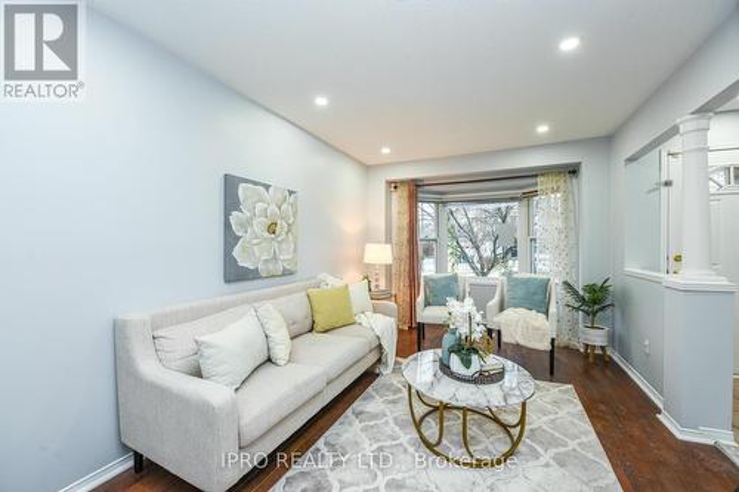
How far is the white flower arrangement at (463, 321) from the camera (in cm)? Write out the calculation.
Edge pixels: (469, 296), (469, 339)
Actual span ≈ 28.8 cm
Span in pixels = 339 − 296 = 43 px
Focal length ≈ 310 px
Distance from the camera = focal length × actual span / span in pixels = 310 × 28.8 / 43 = 207.6 cm
